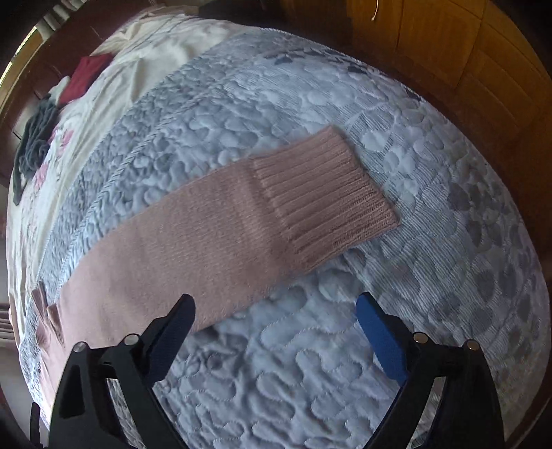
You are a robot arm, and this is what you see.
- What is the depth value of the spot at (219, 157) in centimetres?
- ~15.2 cm
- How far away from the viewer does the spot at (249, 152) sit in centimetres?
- ~14.6 cm
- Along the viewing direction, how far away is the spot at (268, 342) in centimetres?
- ~11.7 cm
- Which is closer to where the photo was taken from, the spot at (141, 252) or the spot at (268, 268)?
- the spot at (268, 268)
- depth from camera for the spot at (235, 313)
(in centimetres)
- ~12.6 cm
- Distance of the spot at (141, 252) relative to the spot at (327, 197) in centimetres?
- ~15.2 cm
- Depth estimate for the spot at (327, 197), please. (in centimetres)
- ~12.8 cm
